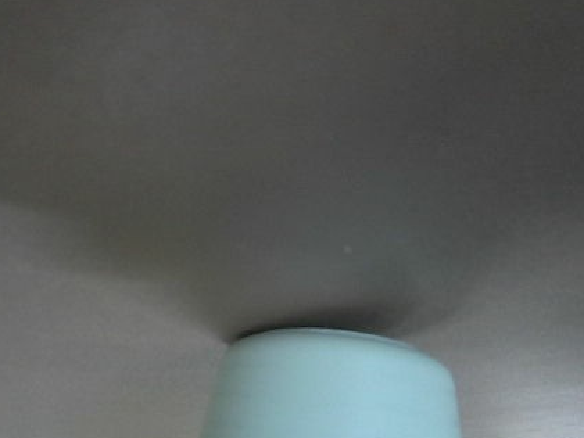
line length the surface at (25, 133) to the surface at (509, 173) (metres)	0.061
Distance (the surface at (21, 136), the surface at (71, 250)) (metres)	0.034
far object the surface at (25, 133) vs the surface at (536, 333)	surface at (536, 333)
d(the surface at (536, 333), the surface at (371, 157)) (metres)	0.125
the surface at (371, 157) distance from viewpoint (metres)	0.081
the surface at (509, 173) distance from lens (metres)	0.089
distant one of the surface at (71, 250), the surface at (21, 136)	surface at (71, 250)
